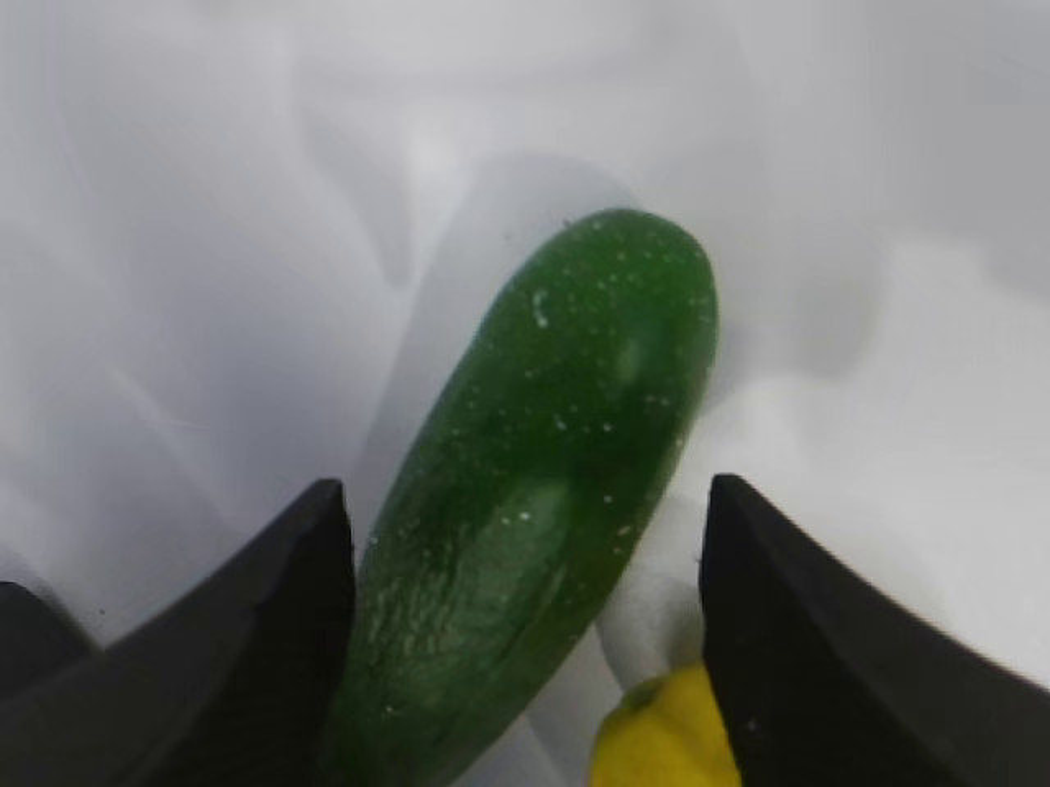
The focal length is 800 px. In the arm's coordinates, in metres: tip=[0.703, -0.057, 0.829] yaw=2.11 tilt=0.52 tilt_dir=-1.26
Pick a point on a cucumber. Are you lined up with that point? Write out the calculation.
Cucumber: pixel (542, 463)
Spot straight below the gripper: (520, 532)
Gap right in the image ≈ 0.003 m
Gap up in the image ≈ 0.011 m
Image right, in the arm's axes = (cos(yaw), sin(yaw)) = (cos(2.11), sin(2.11)) = (-0.513, 0.858)
Image up, in the arm's axes = (-sin(yaw), cos(yaw)) = (-0.858, -0.513)
Move = gap right × image right + gap up × image up = 0.003 × (-0.513, 0.858) + 0.011 × (-0.858, -0.513) = (-0.011, -0.003) m
New position = tip + move = (0.703, -0.057) + (-0.011, -0.003) = (0.692, -0.060) m
Length of the move = √((-0.011)² + (-0.003)²) = 0.011 m
Lined up (within 0.02 m)? 0.011 < 0.02, so yes
